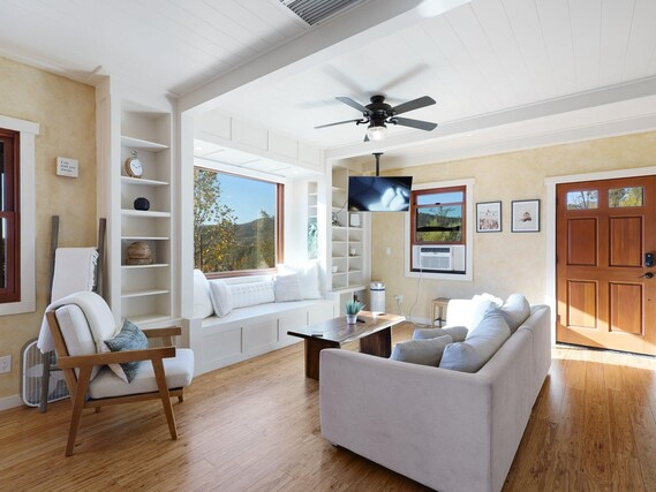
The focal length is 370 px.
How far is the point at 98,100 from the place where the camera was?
3.06m

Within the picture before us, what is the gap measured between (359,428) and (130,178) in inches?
106

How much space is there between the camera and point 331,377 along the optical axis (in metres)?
2.18

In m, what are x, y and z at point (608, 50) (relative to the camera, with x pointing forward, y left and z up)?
(2.64, -1.92, 1.35)

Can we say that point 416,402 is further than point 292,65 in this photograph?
No

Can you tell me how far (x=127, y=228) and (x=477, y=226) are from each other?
431cm

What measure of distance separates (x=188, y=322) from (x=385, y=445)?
2129mm

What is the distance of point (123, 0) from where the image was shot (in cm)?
203

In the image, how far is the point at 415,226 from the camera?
5750 millimetres

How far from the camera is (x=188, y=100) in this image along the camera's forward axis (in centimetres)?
328

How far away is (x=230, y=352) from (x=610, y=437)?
10.1ft

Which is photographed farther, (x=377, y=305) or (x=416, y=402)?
(x=377, y=305)

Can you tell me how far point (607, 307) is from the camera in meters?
4.34

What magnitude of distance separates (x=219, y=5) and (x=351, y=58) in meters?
1.00

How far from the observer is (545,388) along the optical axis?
3255 millimetres

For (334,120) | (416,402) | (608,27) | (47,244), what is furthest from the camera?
(334,120)

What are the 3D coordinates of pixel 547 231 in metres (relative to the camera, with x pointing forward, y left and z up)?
(4.67, -2.67, 0.18)

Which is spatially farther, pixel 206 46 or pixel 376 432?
pixel 206 46

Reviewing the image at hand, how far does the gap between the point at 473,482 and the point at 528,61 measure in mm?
2783

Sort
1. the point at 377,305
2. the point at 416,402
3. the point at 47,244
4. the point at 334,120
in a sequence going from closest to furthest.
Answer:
the point at 416,402 → the point at 47,244 → the point at 334,120 → the point at 377,305

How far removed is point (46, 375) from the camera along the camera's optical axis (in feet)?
8.57

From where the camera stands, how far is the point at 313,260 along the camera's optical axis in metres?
5.34

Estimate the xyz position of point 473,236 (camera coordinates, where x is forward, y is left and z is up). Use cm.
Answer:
(525, -201, 13)
